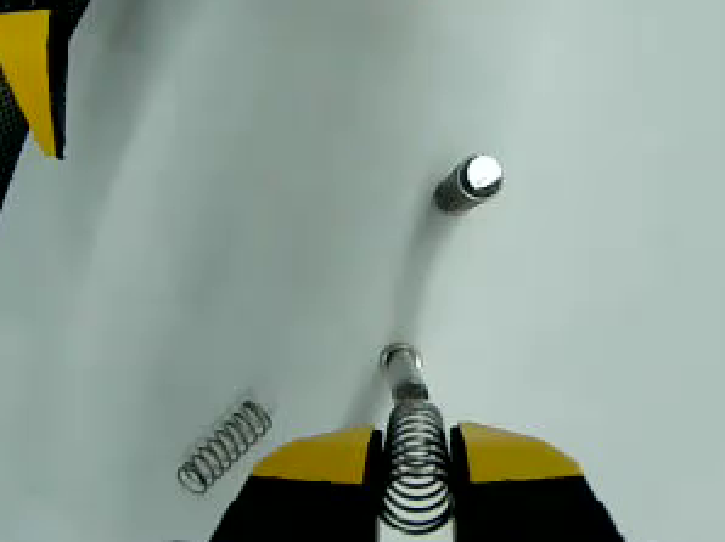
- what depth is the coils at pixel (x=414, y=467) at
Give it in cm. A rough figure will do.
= 11
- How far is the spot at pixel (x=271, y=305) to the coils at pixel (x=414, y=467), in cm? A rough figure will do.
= 13
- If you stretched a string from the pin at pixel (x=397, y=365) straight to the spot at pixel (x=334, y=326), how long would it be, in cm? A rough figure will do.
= 4
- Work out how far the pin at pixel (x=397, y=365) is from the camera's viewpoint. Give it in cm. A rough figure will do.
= 20
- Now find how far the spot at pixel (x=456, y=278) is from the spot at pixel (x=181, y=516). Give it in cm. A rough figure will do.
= 18
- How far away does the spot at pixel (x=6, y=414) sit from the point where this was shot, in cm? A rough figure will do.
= 22
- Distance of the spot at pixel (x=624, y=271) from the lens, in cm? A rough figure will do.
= 22
